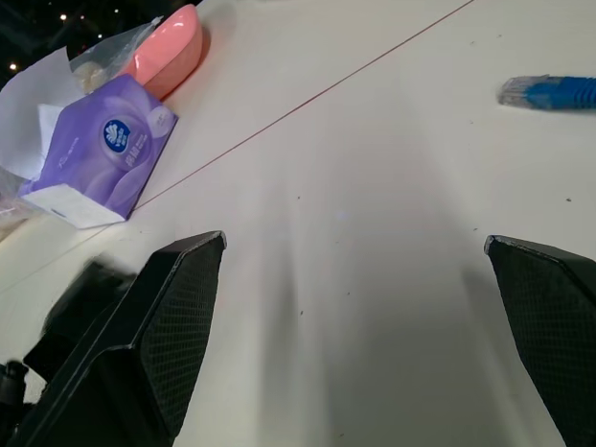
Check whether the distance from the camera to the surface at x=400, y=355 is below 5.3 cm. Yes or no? No.
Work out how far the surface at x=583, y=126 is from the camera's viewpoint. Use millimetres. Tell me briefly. The surface at x=583, y=126 lies at roughly 139 mm from the camera.
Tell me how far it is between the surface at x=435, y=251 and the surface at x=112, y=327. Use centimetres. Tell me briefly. Straight-line distance, the surface at x=435, y=251 to the surface at x=112, y=327: 11.4 cm.
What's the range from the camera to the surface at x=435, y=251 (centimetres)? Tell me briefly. The surface at x=435, y=251 lies at roughly 14.1 cm from the camera.
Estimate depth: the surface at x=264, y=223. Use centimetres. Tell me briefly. Measured from the camera, the surface at x=264, y=223 is 20.3 cm away.
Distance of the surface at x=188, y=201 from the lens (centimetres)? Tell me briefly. From where the picture was taken, the surface at x=188, y=201 is about 26.7 cm away.
